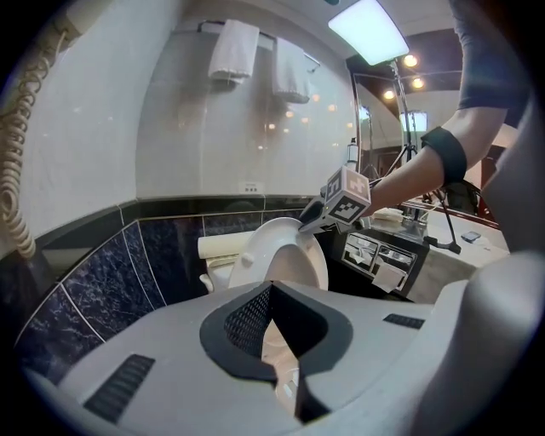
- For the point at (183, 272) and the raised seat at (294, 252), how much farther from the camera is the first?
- 8.5 cm
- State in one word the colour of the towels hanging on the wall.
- White
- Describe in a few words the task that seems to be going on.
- Handling a toilet's seat or lid
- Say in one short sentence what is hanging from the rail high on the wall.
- Two towels are hanging from the rail.
